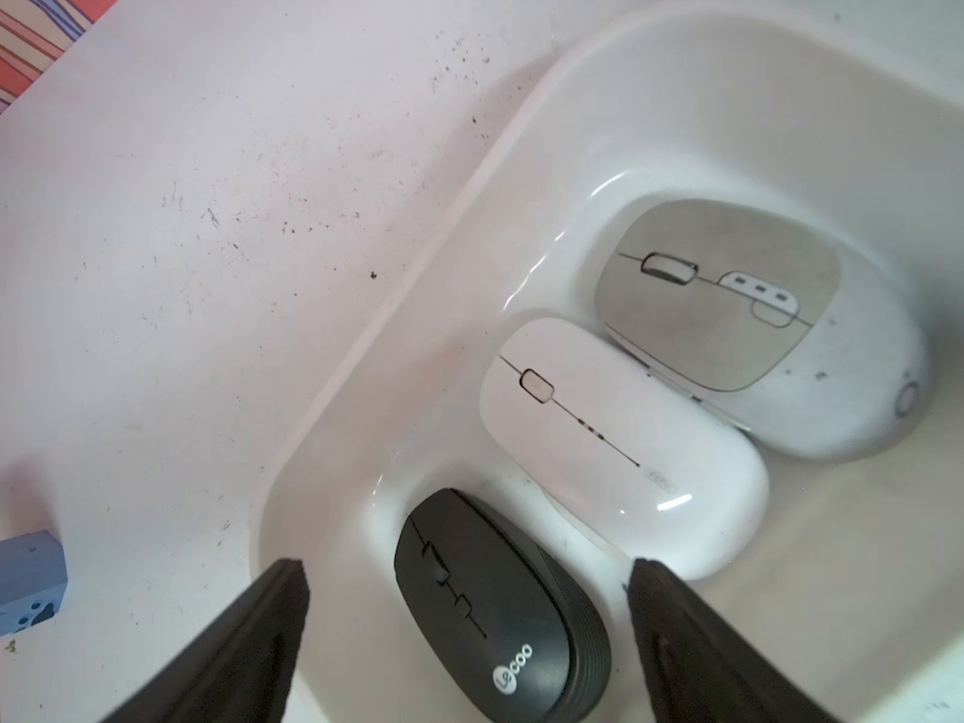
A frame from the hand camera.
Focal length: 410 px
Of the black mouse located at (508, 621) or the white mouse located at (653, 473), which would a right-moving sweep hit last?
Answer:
the white mouse
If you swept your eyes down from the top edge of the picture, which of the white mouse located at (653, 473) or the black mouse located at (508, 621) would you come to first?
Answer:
the white mouse
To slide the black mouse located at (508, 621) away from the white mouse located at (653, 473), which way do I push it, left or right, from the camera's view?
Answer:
left
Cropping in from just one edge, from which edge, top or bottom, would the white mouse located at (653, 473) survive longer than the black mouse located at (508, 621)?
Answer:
bottom
